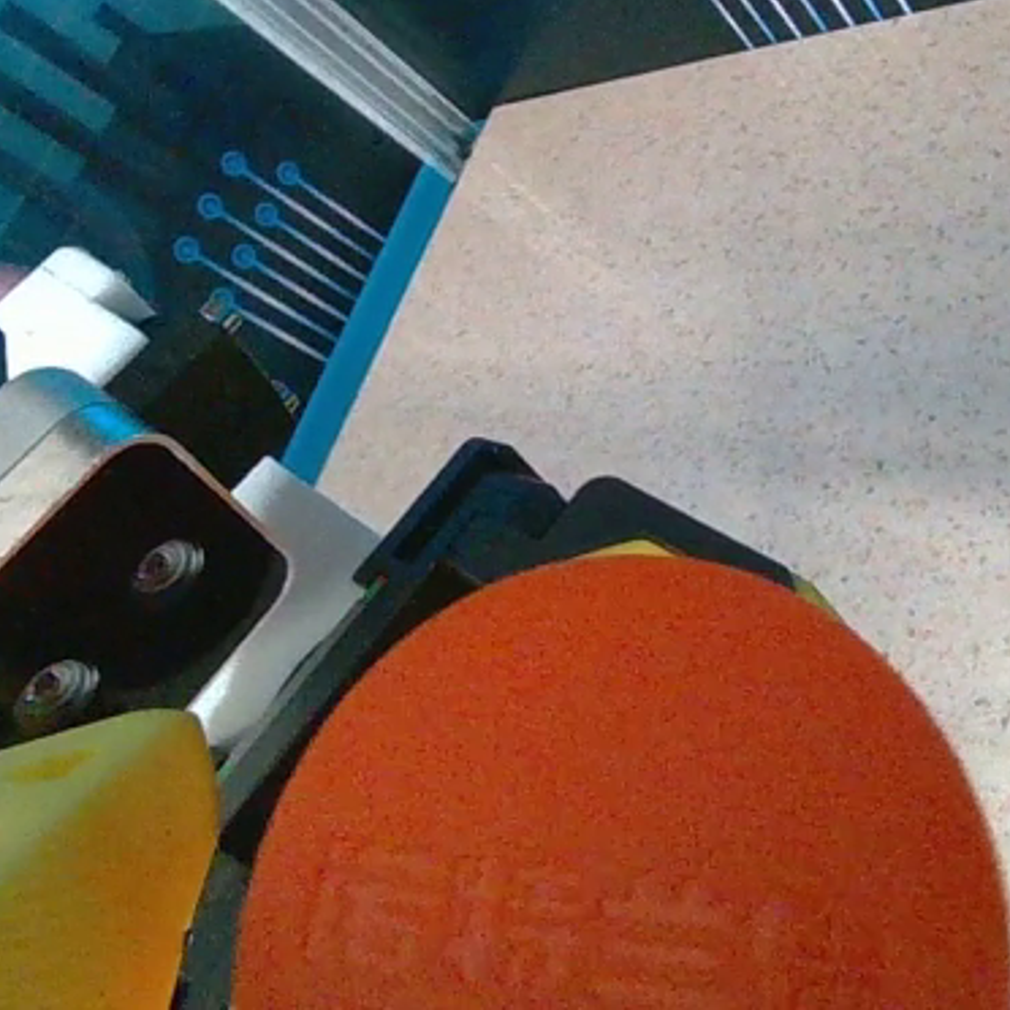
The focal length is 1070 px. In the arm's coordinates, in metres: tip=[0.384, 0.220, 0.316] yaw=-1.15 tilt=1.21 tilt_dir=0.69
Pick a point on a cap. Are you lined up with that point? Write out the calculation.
Cap: at (590, 794)
Where the gripper would land, going straight down: (663, 763)
Gap right in the image ≈ 0.013 m (measured in the arm's xy plane; from this camera angle, the point appears left of the landing spot)
Gap up in the image ≈ -0.010 m
Image right, in the arm's axes = (cos(yaw), sin(yaw)) = (cos(-1.15), sin(-1.15)) = (0.408, -0.913)
Image up, in the arm's axes = (-sin(yaw), cos(yaw)) = (0.913, 0.408)
Move = gap right × image right + gap up × image up = 0.013 × (0.408, -0.913) + (-0.010) × (0.913, 0.408) = (-0.004, -0.016) m
Goal = tip + move = (0.384, 0.220) + (-0.004, -0.016) = (0.380, 0.204) m
Length of the move = √((-0.004)² + (-0.016)²) = 0.016 m
Lined up (within 0.02 m)? 0.016 < 0.02, so yes
